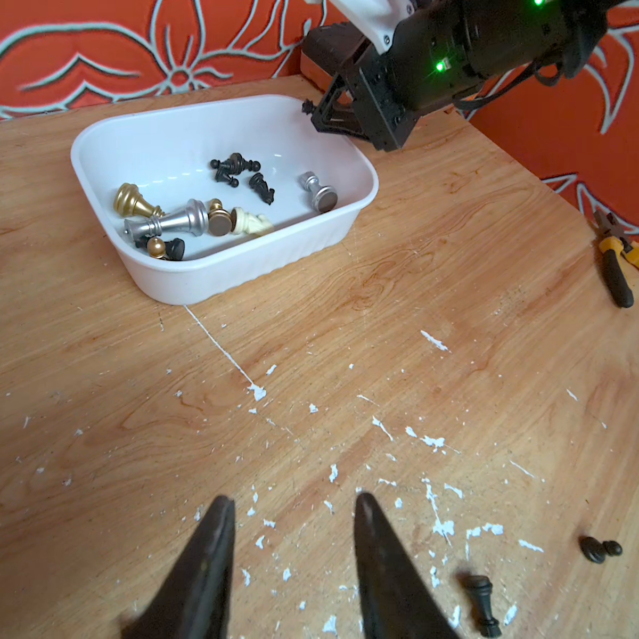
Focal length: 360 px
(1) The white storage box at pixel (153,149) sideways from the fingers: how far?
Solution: left by 12.9 centimeters
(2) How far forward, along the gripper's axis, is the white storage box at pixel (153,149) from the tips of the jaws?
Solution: about 29.8 centimeters
